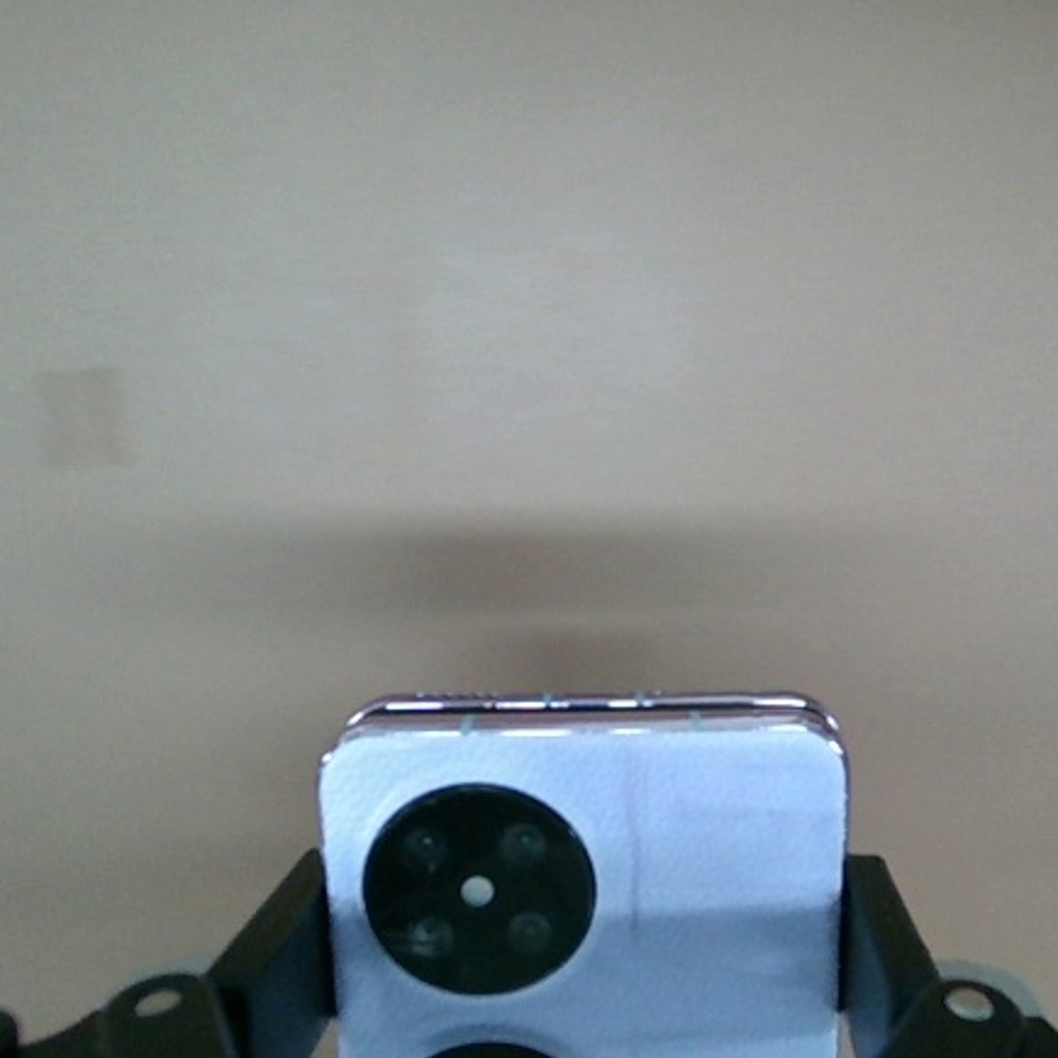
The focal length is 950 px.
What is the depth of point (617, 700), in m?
0.140
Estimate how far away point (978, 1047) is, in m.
0.101
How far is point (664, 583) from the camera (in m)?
0.318
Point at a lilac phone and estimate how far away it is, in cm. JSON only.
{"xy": [588, 895], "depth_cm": 13.1}
